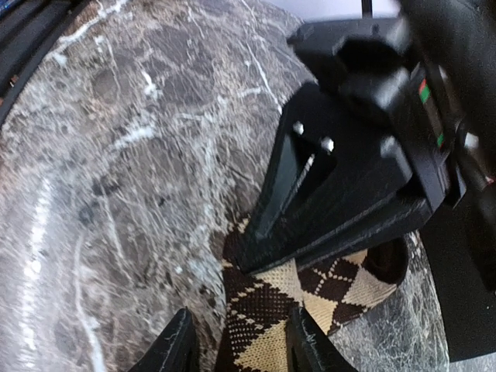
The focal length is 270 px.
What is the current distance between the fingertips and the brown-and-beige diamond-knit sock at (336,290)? 71 millimetres
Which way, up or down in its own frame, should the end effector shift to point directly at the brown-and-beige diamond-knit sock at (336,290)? down
